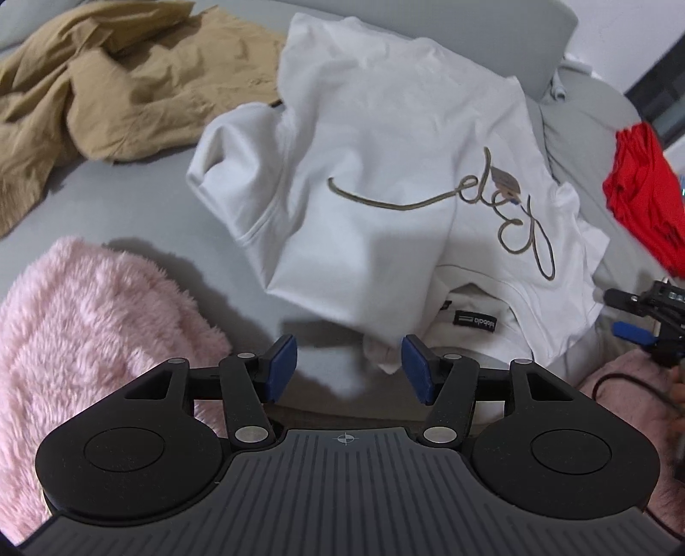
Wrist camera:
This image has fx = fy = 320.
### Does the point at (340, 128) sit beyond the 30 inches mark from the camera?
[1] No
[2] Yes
1

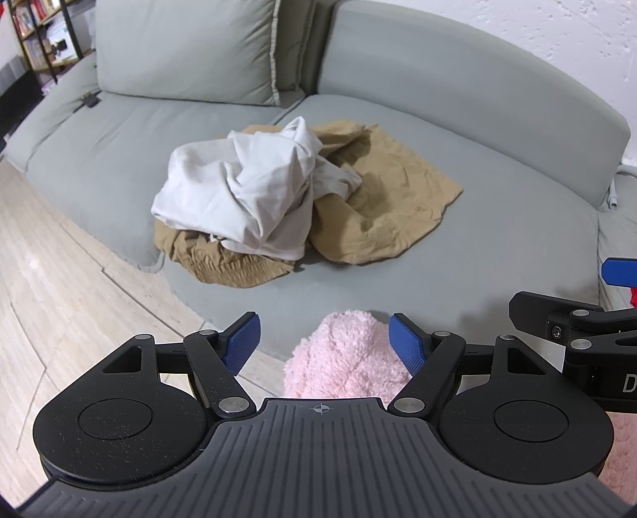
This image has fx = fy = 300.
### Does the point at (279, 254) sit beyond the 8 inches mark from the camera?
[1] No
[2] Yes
2

